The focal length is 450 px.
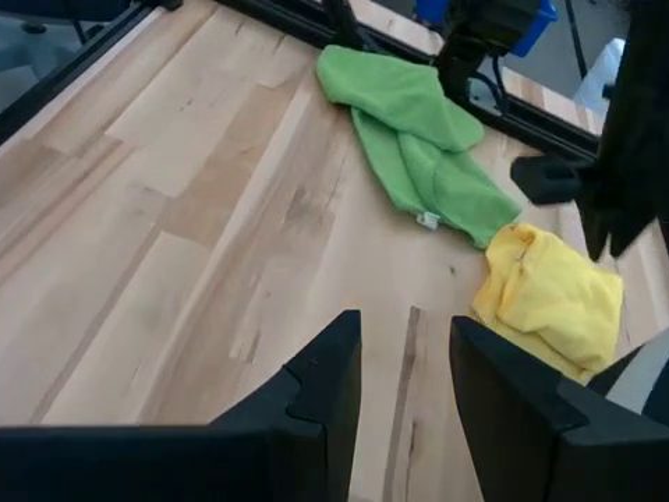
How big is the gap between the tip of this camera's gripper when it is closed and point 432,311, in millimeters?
314

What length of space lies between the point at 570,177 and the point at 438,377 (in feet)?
0.628

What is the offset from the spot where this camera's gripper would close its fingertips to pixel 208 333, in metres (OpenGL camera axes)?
(-0.110, -0.042, -0.230)

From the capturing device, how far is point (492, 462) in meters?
0.076

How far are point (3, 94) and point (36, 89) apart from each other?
49.07 inches

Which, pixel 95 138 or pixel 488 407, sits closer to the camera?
pixel 488 407

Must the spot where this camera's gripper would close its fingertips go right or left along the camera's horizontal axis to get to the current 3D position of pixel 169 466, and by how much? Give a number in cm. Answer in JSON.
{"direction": "left", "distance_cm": 3.0}

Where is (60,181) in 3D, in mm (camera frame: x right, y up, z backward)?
(-217, 55, -370)

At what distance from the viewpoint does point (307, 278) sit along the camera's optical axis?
15.37 inches

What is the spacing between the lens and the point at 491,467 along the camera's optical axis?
3.03 inches

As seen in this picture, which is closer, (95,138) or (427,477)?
(427,477)

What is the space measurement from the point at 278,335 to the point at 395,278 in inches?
4.96

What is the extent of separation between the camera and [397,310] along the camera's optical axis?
40.0cm

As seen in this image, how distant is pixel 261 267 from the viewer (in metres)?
0.383

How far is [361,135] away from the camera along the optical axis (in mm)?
498

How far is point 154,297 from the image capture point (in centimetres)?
34.1

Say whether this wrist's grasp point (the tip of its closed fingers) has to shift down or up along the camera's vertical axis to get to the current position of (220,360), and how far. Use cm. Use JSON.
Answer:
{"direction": "down", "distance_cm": 6.0}

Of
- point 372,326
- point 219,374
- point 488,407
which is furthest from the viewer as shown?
point 372,326

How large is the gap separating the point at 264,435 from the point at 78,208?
383 mm

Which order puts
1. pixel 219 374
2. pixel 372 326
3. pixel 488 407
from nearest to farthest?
pixel 488 407, pixel 219 374, pixel 372 326

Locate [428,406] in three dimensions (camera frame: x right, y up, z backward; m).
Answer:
(0.076, -0.126, -0.358)

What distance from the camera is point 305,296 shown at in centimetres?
38.0

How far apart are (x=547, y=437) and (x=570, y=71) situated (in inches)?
132.82

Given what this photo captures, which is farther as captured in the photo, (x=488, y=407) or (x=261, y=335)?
(x=261, y=335)

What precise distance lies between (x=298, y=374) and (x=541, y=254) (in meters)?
0.445

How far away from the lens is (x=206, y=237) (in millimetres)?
383

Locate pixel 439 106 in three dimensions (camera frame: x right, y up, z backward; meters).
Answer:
(0.121, 0.166, -0.511)
